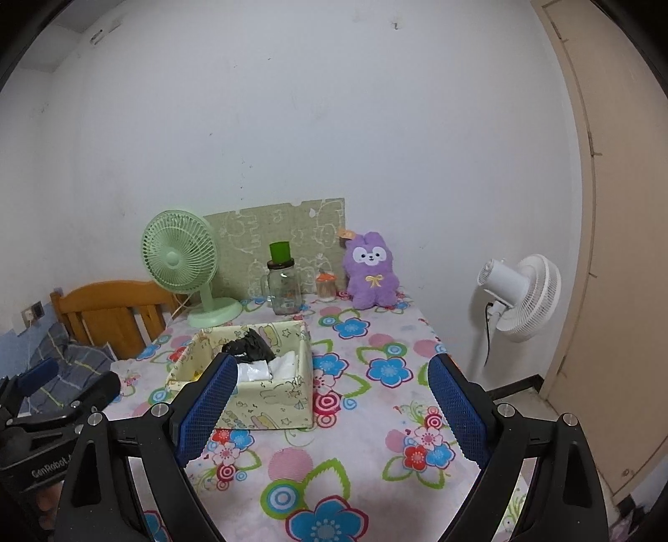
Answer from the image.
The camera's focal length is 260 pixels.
- the point at column 458, row 215 camera distance: 745mm
- viewer distance to the white floor fan seen at column 522, row 292: 623mm
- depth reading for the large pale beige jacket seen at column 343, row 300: not found
- the point at column 179, row 422 z distance from camera: 62mm
- depth to the black bag seen at column 246, row 350: 342mm
